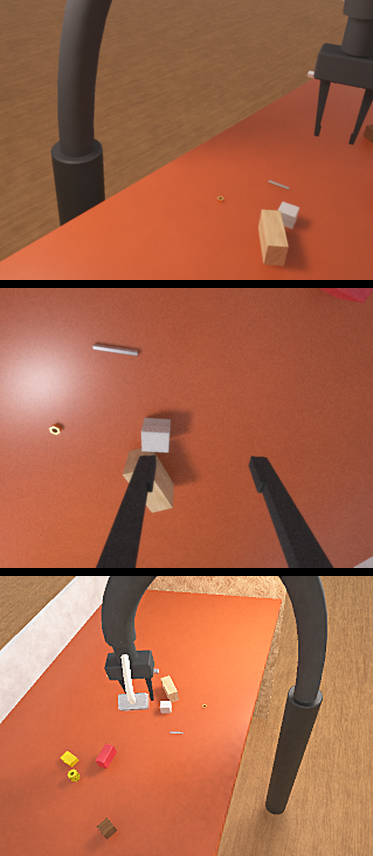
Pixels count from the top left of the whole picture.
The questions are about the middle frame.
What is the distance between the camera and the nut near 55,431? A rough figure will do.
24 cm

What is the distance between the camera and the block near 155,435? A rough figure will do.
22 cm

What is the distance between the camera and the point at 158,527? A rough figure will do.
36 cm

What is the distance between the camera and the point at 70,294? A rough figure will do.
17 cm

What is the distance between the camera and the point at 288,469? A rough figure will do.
28 cm

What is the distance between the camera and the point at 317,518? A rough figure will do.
35 cm

